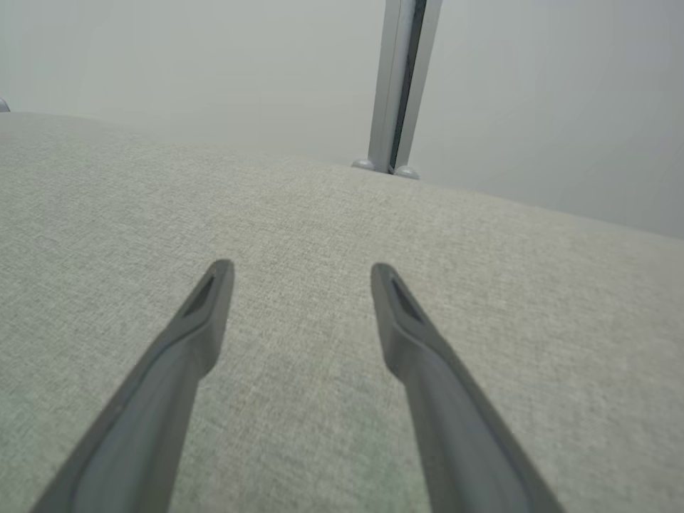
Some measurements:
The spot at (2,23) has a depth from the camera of 65.3 cm.
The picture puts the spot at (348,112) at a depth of 53.3 cm.
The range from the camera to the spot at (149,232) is 18.4 cm.
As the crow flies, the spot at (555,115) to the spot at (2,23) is 109.4 cm.
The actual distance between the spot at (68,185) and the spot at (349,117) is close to 40.9 cm.
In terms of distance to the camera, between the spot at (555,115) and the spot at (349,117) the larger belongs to the spot at (349,117).
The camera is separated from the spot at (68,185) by 22.4 cm.
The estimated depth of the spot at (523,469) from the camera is 5.8 cm.
